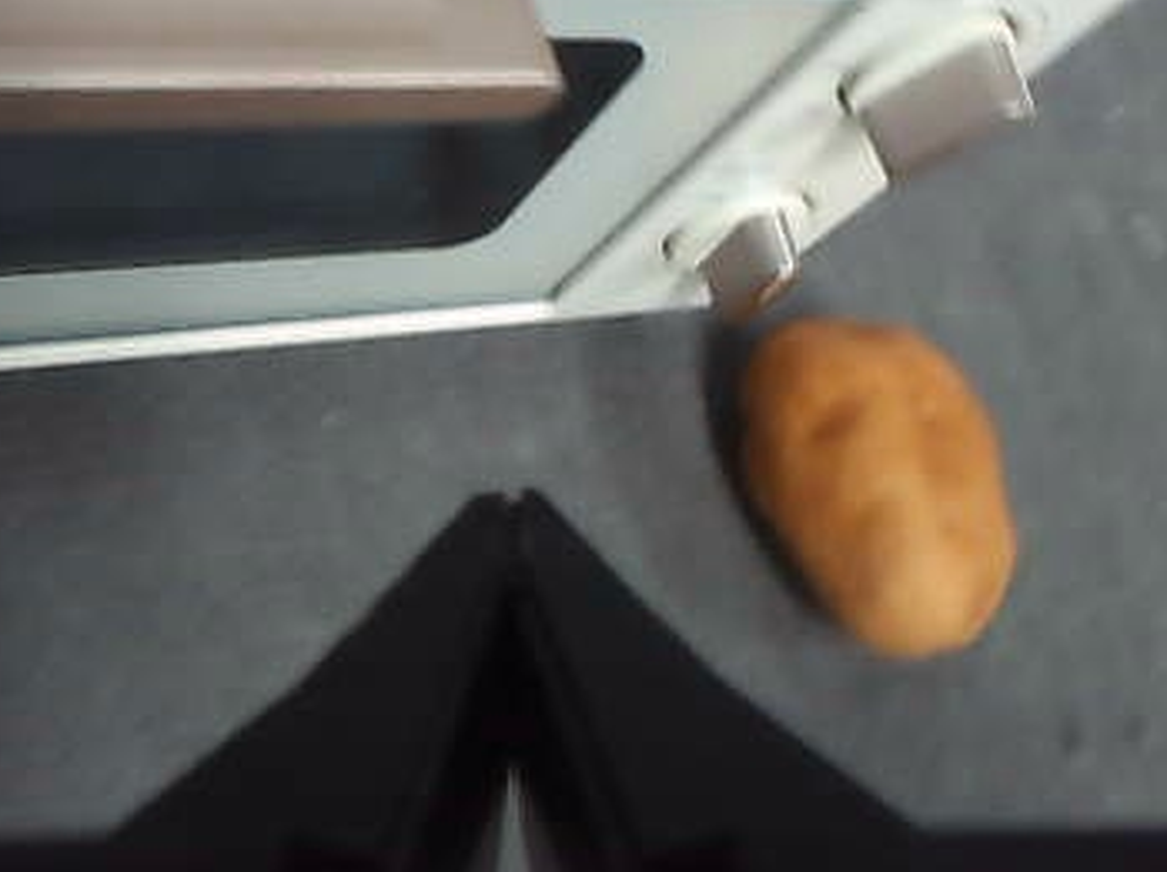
Determine the physical width of the potato at (874, 479). Answer in cm. Roughly is fine. Tell me briefly.
=> About 6 centimetres across.
Along whichever side is longest, how long is the potato at (874, 479)? Answer in cm. Roughly is fine. Tell me briefly.
=> Probably 9 centimetres.
Please report the distance between the lens and the potato at (874, 479). Answer in cm. Roughly is fine. Tell me briefly.
=> That's 40 centimetres.
